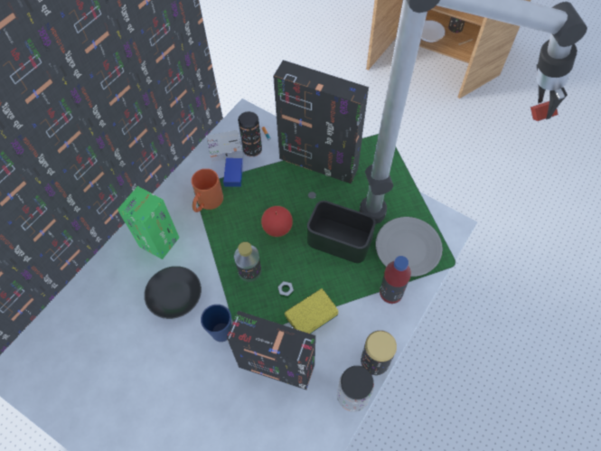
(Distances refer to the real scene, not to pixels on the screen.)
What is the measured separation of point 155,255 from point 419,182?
1307 millimetres

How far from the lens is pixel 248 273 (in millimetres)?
1315

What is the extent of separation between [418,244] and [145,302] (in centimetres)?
67.1

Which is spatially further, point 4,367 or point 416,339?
point 416,339

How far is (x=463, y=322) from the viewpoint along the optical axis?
2050 millimetres

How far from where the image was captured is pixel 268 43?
2744mm

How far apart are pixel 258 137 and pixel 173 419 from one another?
2.346 ft

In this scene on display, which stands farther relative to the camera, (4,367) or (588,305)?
(588,305)

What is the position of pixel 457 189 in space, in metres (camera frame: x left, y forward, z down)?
(-0.657, 2.328, -0.151)

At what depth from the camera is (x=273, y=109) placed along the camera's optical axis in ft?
8.346

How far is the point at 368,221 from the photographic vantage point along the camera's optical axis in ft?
4.491

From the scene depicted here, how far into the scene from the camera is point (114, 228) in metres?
1.610

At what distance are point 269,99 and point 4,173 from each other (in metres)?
1.545

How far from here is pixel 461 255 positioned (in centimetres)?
218.1

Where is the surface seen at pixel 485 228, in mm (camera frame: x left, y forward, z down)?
(-745, 2237, 11)

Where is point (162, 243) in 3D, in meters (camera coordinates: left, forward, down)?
(0.328, 1.352, 0.043)

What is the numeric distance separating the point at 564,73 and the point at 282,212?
0.683m

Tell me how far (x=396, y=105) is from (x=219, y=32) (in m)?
1.962

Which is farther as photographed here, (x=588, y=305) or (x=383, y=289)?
(x=588, y=305)

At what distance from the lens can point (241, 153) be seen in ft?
5.009

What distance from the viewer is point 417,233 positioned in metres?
1.408
